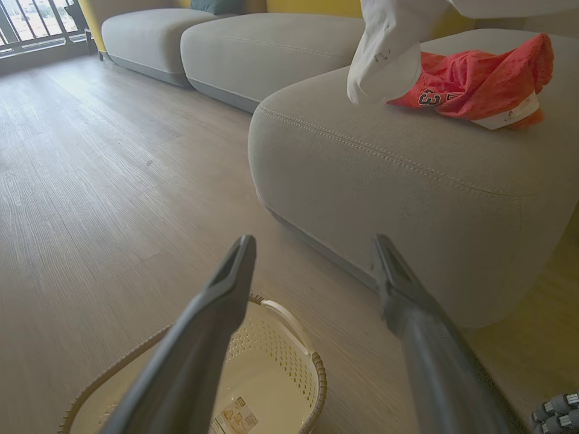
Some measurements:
| more distant of the surface at column 86, row 248 / the surface at column 505, row 323 | the surface at column 86, row 248 |
| camera range to the surface at column 558, row 194 | 33.2 centimetres |
| depth of the surface at column 150, row 313 | 65.4 centimetres |
| the surface at column 526, row 126 camera distance | 36.0 centimetres |
| the surface at column 558, row 194–the surface at column 526, row 126 distance | 10.0 centimetres |
| the surface at column 572, row 102 distance from viewpoint | 43.9 centimetres |
